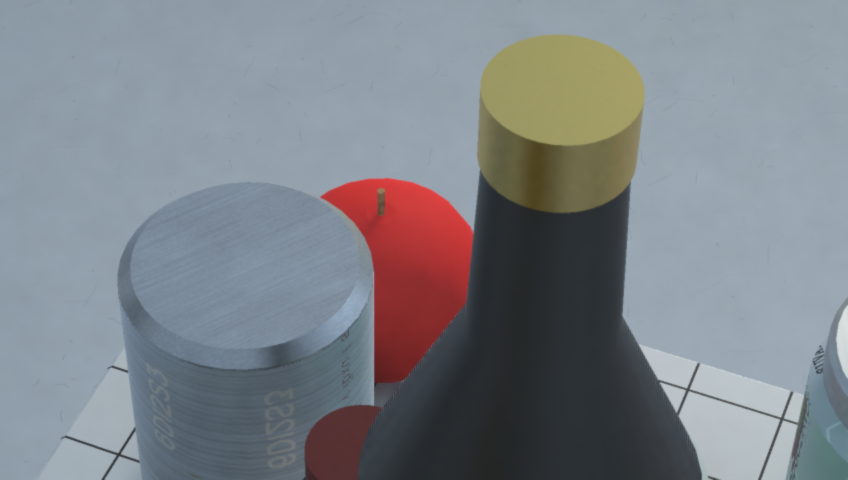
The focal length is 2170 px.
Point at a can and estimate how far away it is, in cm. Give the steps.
Position in the image: (243, 330)
Endpoints: (123, 330), (373, 330)
Size in the image = 373 - 123 = 250 px
Actual size ≈ 7.2 cm
Distance = focal length × actual size / size in the image = 2170 × 7.2 / 250 = 62.5 cm
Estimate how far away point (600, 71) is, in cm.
39.8
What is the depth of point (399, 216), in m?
0.703
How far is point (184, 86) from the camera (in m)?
1.951
